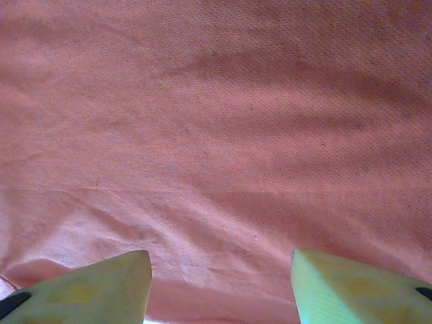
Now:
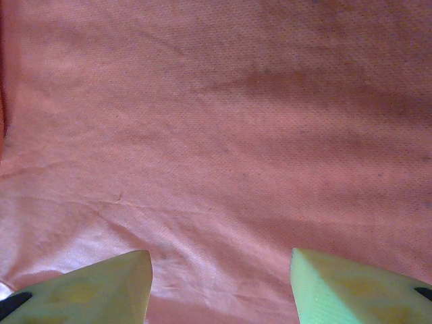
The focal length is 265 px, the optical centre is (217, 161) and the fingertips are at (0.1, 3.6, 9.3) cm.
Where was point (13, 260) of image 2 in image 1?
[4, 253]
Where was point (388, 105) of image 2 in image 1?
[322, 79]
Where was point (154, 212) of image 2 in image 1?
[129, 195]
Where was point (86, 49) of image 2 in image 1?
[53, 43]
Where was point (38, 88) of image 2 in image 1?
[12, 84]
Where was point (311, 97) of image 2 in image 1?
[255, 76]
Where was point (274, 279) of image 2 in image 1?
[242, 250]
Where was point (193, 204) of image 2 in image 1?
[163, 184]
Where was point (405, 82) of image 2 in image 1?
[333, 56]
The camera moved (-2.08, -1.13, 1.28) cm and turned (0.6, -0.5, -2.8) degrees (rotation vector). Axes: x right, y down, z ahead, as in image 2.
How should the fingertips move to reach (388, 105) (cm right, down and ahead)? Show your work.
Same point in image 1: (322, 79)
Lens distortion: small
With the camera's turn undone = (322, 79) rotated by (-0.6, 0.5, 2.8) degrees = (328, 87)
Disparity in x = 328 - 388 = -60 px
Pixels from centre = 328 - 217 = 111 px
Depth = (focal length · move right - pixels from centre · move ahead) / disparity = (265 · (-2.08) - 111 · 1.28) / (-60) = (-551.2 - 142.08) / (-60) = -693.28 / (-60) = 11.6 cm
Right of the camera = (x - centre x) · depth / focal length = (388 - 217) · 11.6 / 265 = 7.5 cm
Down from the camera = (y - centre y) · depth / focal length = (105 - 161) · 11.6 / 265 = -2.5 cm
From the fingertips = (right, down, depth) - fingertips = (7.5, -2.5, 11.6) - (0.1, 3.6, 9.3) = (7.4, -6.1, 2.3) cm
If I closed now, would that point be between the fingertips? no
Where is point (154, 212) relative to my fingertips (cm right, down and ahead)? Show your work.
Same point in image 1: (129, 195)
Lens distortion: small
With the camera's turn undone = (129, 195) rotated by (-0.6, 0.5, 2.8) degrees = (130, 193)
Disparity in x = 130 - 154 = -24 px
Pixels from centre = 130 - 217 = -87 px
Depth = (focal length · move right - pixels from centre · move ahead) / disparity = (265 · (-2.08) - (-87) · 1.28) / (-24) = (-551.2 - (-111.36)) / (-24) = -439.84 / (-24) = 18.3 cm
Right of the camera = (x - centre x) · depth / focal length = (154 - 217) · 18.3 / 265 = -4.4 cm
Down from the camera = (y - centre y) · depth / focal length = (212 - 161) · 18.3 / 265 = 3.5 cm
From the fingertips = (right, down, depth) - fingertips = (-4.4, 3.5, 18.3) - (0.1, 3.6, 9.3) = (-4.5, -0.1, 9.0) cm
If I closed now, would that point be between the fingertips? no
